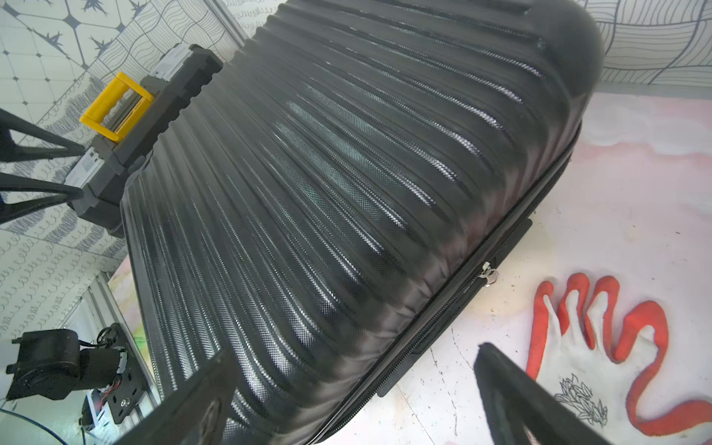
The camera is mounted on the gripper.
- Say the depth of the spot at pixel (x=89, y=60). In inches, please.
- About 21.7 in
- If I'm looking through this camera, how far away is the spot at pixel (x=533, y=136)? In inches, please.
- About 5.7 in
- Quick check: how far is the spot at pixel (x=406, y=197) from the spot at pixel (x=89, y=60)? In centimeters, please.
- About 80.4 cm
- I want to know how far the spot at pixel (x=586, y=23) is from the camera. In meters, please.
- About 0.149 m
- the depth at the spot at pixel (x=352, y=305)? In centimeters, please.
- About 14.3 cm
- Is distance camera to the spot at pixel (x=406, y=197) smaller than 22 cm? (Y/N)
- Y
